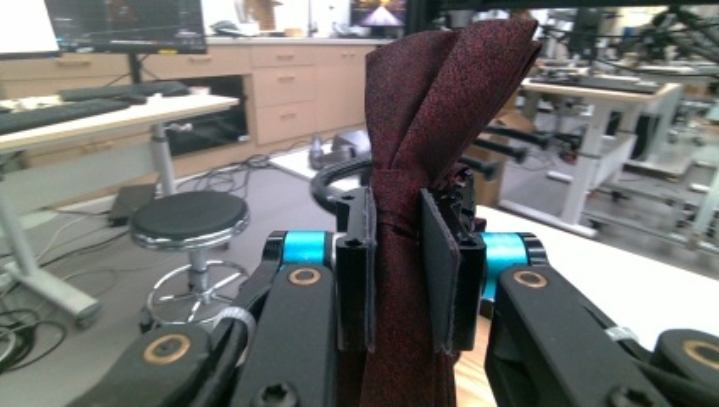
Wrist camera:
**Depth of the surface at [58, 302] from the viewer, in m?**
1.21 meters

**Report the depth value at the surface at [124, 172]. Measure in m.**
1.57 meters

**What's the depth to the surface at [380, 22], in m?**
3.42 meters

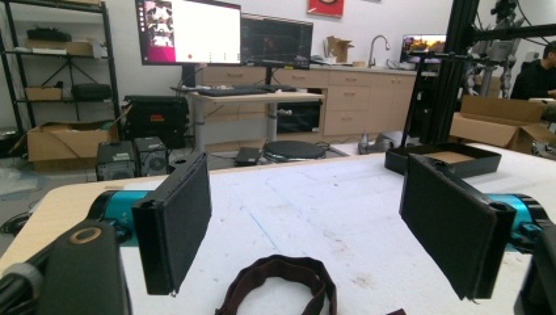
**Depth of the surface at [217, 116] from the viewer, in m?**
2.58 meters

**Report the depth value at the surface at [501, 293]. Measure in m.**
0.22 meters

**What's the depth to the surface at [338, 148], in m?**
2.94 meters

